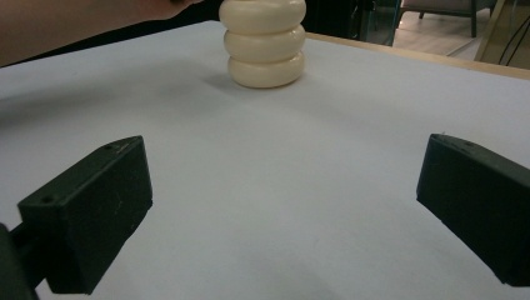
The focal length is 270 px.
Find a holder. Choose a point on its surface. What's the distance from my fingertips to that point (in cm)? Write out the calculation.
Where the fingertips would meet: pixel (286, 165), depth: about 11.2 cm
Holder: pixel (266, 43), depth: about 30.4 cm
Ahead = object depth - fingertip depth = 30.4 - 11.2 = 19.2 cm
Right of the fingertips: about -0.6 cm
Down from the fingertips: about -12.6 cm
Distance = sqrt(ahead^2 + right^2 + down^2) = sqrt(19.2^2 + (-0.6)^2 + (-12.6)^2) = 23.0 cm
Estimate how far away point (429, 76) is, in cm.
33.5
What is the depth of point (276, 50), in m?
0.309
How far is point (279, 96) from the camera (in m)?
0.322
